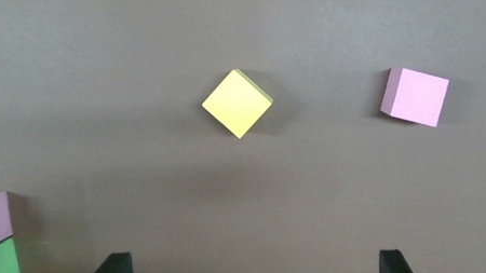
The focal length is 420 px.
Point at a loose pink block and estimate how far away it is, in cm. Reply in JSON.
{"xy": [414, 96], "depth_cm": 50.7}
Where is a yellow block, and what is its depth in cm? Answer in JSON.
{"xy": [237, 104], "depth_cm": 51.3}
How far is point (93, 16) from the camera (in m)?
0.565
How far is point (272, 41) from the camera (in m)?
0.565
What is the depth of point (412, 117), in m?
0.508
